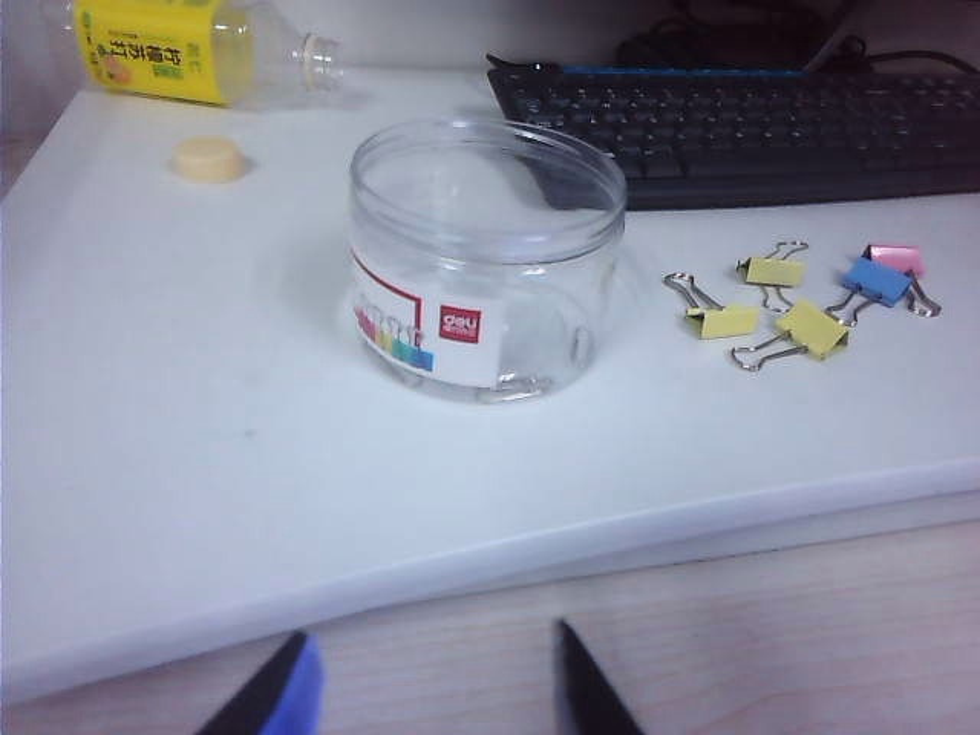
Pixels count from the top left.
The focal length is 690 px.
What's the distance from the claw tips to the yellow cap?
33.2 cm
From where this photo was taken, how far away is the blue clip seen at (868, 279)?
32.9 cm
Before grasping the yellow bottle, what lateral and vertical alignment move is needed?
16.4 cm to the left, 4.2 cm up
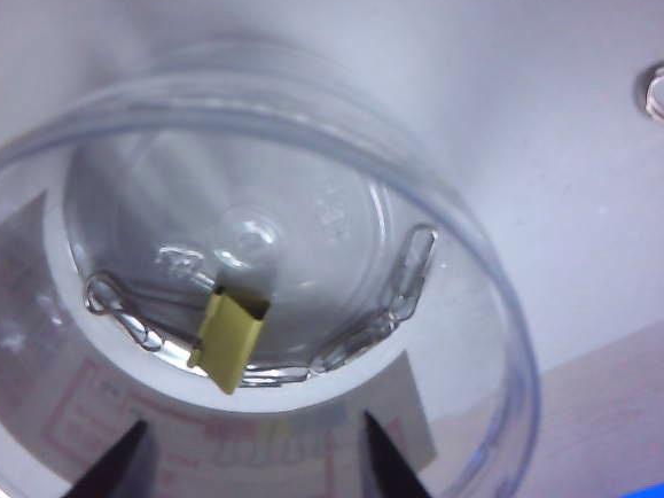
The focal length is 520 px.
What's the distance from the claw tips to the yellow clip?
4.7 cm
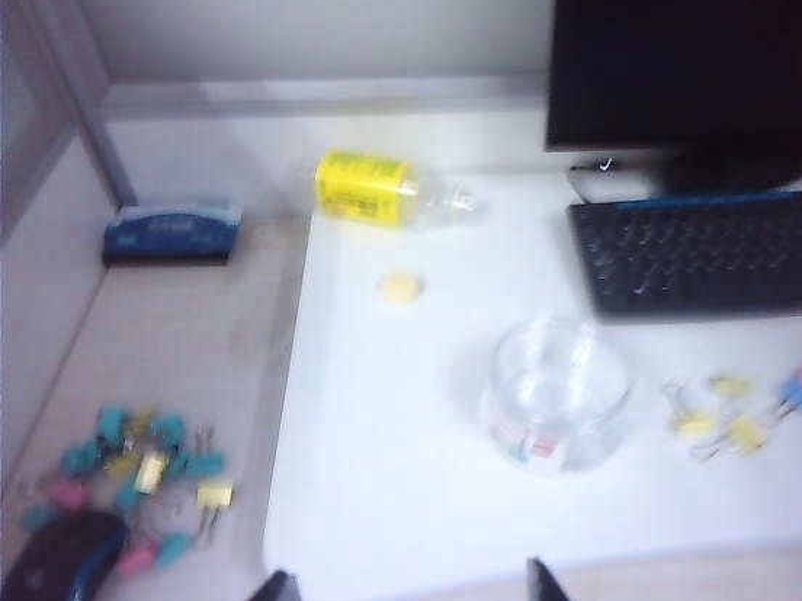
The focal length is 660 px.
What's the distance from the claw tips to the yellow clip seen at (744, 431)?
44.3 cm
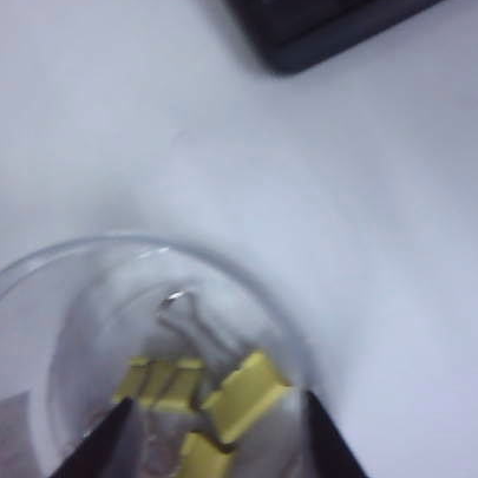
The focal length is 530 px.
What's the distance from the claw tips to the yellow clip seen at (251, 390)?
6.6 cm
